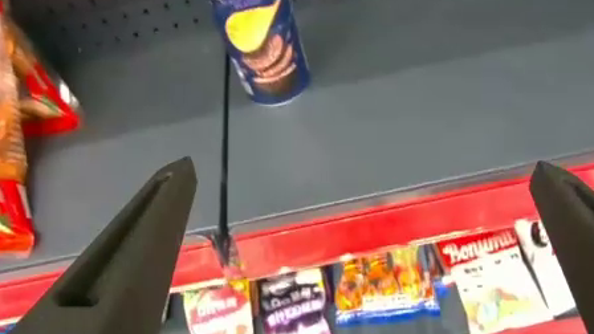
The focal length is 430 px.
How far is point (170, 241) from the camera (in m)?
0.106
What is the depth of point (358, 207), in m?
0.325
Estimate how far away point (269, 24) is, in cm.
34.3
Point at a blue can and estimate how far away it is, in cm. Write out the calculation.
Pixel: (248, 21)
Opposite edges: (221, 30), (292, 13)
Size in pixels = √((292 − 221)² + (30 − 13)²) = 73 px
Physical size ≈ 5.9 cm
Distance from the camera = focal length × physical size / size in pixels = 430 × 5.9 / 73 = 34.8 cm
